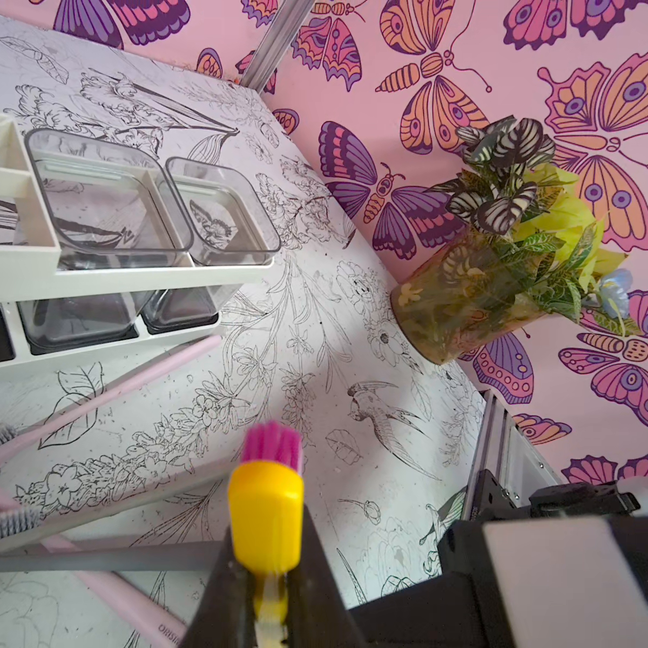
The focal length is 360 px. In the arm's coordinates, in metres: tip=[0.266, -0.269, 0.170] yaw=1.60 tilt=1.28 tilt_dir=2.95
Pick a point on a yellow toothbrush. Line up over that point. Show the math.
Yellow toothbrush: pixel (265, 513)
Going straight down, the gripper lands at: (103, 597)
Error right in the picture ~ -0.021 m (as if seen from straight overhead; perspective puts the point's pixel right of the landing spot)
Error up in the picture ~ -0.007 m (as if seen from straight overhead; perspective puts the point's pixel above the landing spot)
Picture right, in the arm's axes = (cos(yaw), sin(yaw)) = (cos(1.60), sin(1.60)) = (-0.029, 1.000)
Picture up, in the arm's axes = (-sin(yaw), cos(yaw)) = (-1.000, -0.029)
Move = error right * picture right + error up * picture up = -0.021 * (-0.029, 1.000) + (-0.007) * (-1.000, -0.029) = (0.008, -0.021) m
Target = tip + move = (0.266, -0.269) + (0.008, -0.021) = (0.274, -0.290) m
Length of the move = sqrt(0.008**2 + (-0.021)**2) = 0.022 m
Lined up before moving (within 0.02 m)? 0.022 >= 0.02, so no
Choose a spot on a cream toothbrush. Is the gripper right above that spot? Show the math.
Cream toothbrush: pixel (110, 515)
Going straight down, the gripper lands at: (103, 597)
Error right in the picture ~ -0.008 m
Error up in the picture ~ 0.035 m
Picture right, in the arm's axes = (cos(yaw), sin(yaw)) = (cos(1.60), sin(1.60)) = (-0.029, 1.000)
Picture up, in the arm's axes = (-sin(yaw), cos(yaw)) = (-1.000, -0.029)
Move = error right * picture right + error up * picture up = -0.008 * (-0.029, 1.000) + 0.035 * (-1.000, -0.029) = (-0.035, -0.009) m
Target = tip + move = (0.266, -0.269) + (-0.035, -0.009) = (0.231, -0.278) m
Length of the move = sqrt((-0.035)**2 + (-0.009)**2) = 0.036 m
Lined up (within 0.02 m)? 0.036 >= 0.02, so no
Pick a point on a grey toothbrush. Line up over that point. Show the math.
Grey toothbrush: pixel (41, 560)
Going straight down, the gripper lands at: (103, 597)
Error right in the picture ~ -0.035 m
Error up in the picture ~ 0.012 m
Picture right, in the arm's axes = (cos(yaw), sin(yaw)) = (cos(1.60), sin(1.60)) = (-0.029, 1.000)
Picture up, in the arm's axes = (-sin(yaw), cos(yaw)) = (-1.000, -0.029)
Move = error right * picture right + error up * picture up = -0.035 * (-0.029, 1.000) + 0.012 * (-1.000, -0.029) = (-0.011, -0.035) m
Target = tip + move = (0.266, -0.269) + (-0.011, -0.035) = (0.255, -0.304) m
Length of the move = sqrt((-0.011)**2 + (-0.035)**2) = 0.037 m
Lined up before moving (within 0.02 m)? 0.037 >= 0.02, so no
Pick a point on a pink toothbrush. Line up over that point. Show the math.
Pink toothbrush: pixel (119, 386)
Going straight down, the gripper lands at: (103, 597)
Error right in the picture ~ -0.024 m (as if seen from straight overhead; perspective puts the point's pixel right of the landing spot)
Error up in the picture ~ 0.107 m
Picture right, in the arm's axes = (cos(yaw), sin(yaw)) = (cos(1.60), sin(1.60)) = (-0.029, 1.000)
Picture up, in the arm's axes = (-sin(yaw), cos(yaw)) = (-1.000, -0.029)
Move = error right * picture right + error up * picture up = -0.024 * (-0.029, 1.000) + 0.107 * (-1.000, -0.029) = (-0.106, -0.027) m
Target = tip + move = (0.266, -0.269) + (-0.106, -0.027) = (0.160, -0.296) m
Length of the move = sqrt((-0.106)**2 + (-0.027)**2) = 0.109 m
Lined up before moving (within 0.02 m)? 0.109 >= 0.02, so no
